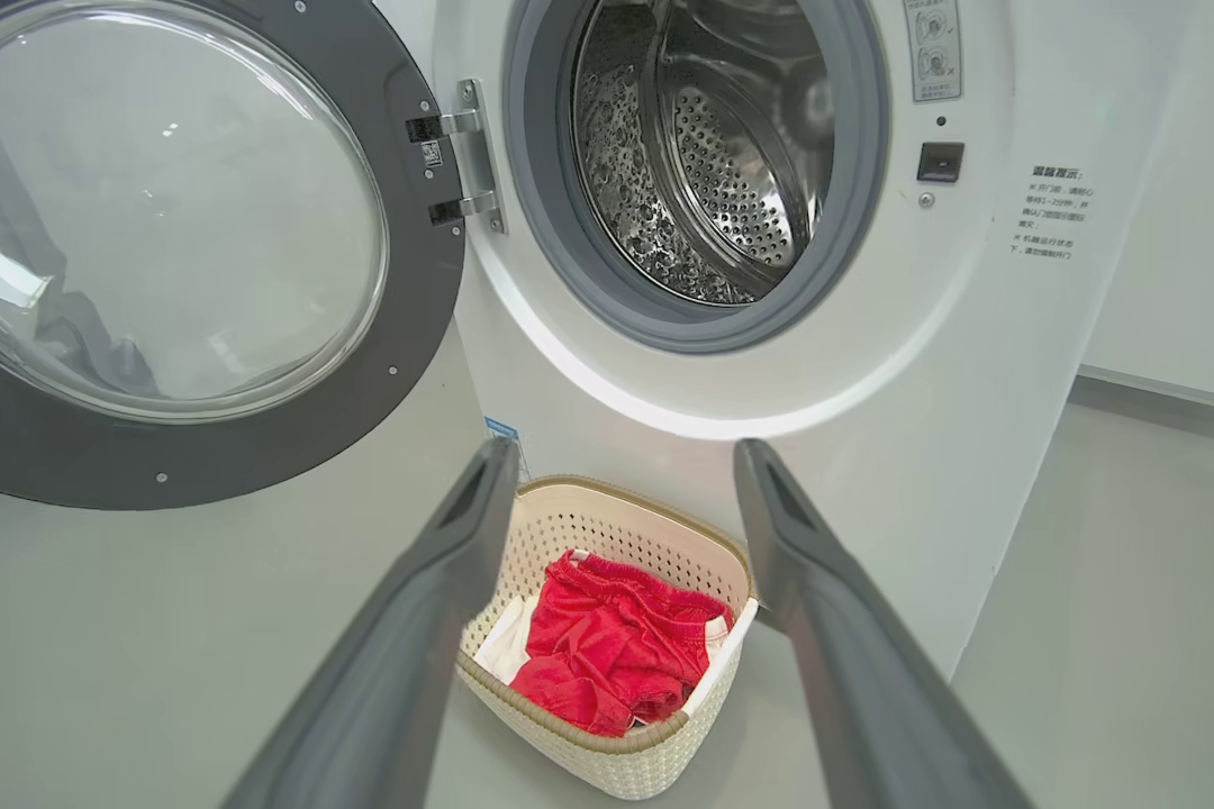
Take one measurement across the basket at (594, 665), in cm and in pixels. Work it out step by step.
True size ≈ 24.0 cm
Opposite edges: (557, 762), (657, 503)
Size in the image = √((657 − 557)² + (762 − 503)²) = 278 px
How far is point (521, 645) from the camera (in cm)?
57.6
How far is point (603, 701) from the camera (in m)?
0.425
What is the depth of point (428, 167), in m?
0.490
